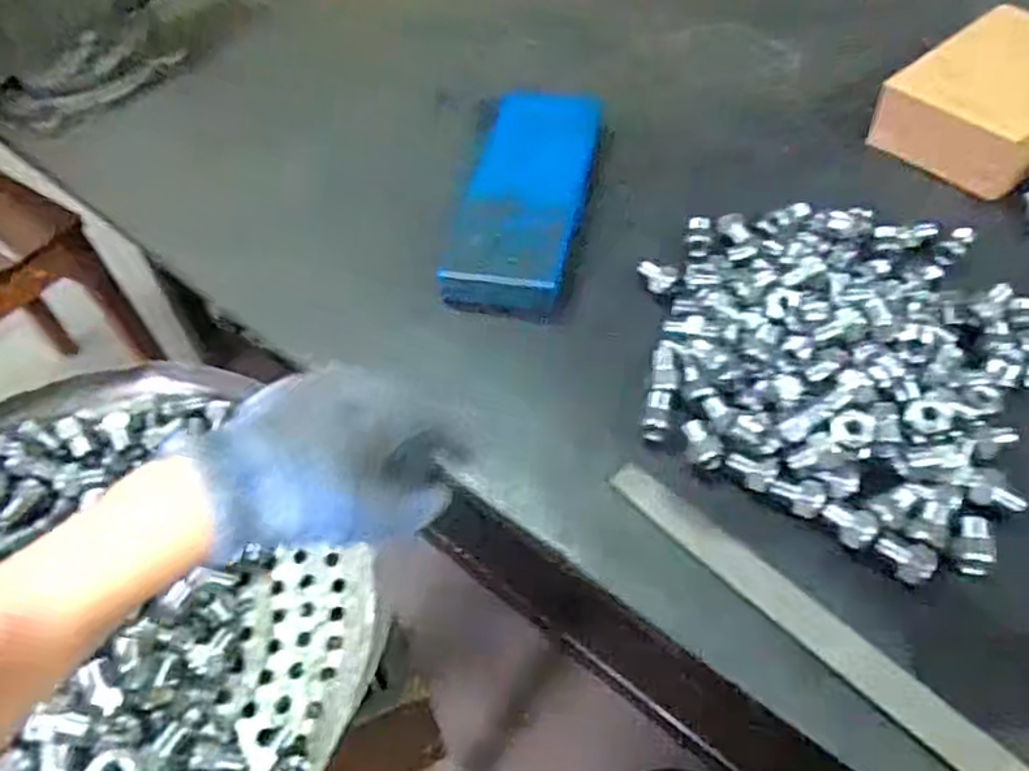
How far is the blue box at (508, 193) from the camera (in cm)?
64.1
